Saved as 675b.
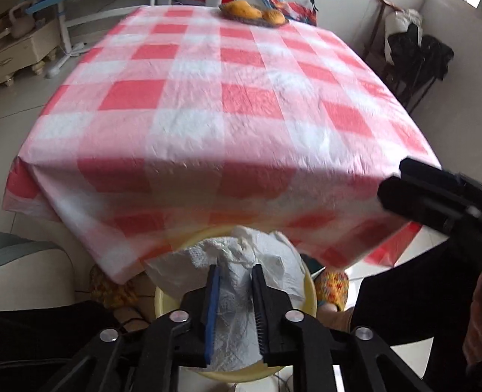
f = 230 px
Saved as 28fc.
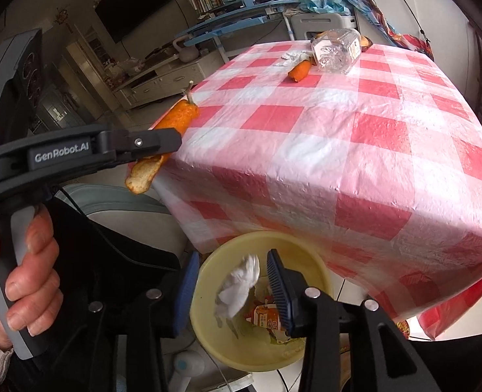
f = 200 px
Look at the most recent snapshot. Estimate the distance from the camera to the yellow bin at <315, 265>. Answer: 26.5 cm
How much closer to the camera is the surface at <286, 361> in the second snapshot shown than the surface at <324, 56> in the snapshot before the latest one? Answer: 15.0 cm
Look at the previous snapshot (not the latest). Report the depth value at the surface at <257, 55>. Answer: 27.2 cm
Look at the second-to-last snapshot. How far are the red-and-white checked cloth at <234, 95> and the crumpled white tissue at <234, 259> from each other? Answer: 15.6 cm
